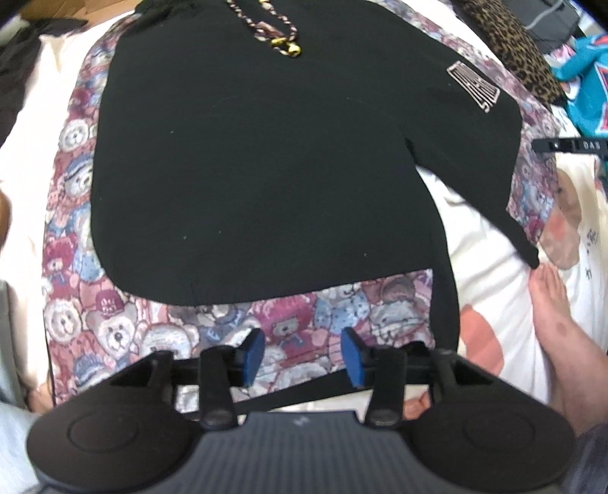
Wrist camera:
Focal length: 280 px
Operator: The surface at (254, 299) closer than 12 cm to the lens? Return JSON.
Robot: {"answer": false}
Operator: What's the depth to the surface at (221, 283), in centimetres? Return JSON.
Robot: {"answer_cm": 19.8}
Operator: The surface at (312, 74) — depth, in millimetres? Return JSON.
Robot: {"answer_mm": 215}
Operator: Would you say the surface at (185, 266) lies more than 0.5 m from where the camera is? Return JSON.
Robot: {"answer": false}
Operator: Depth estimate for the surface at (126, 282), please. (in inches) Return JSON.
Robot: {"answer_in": 7.5}
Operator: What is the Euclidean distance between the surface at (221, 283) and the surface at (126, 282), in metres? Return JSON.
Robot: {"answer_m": 0.080}
